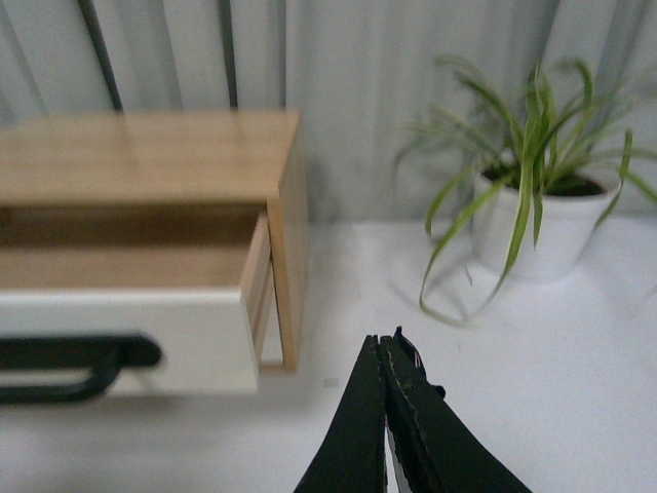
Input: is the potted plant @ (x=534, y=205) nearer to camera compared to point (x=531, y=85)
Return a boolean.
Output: True
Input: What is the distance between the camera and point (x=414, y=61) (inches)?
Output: Approx. 21.7 inches.
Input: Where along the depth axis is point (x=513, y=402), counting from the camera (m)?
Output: Approx. 0.396 metres.
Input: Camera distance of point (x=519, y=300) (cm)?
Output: Approx. 52.4 centimetres.
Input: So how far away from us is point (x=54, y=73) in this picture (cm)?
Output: Approx. 54.4 centimetres.
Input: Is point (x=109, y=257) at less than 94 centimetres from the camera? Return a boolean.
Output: True
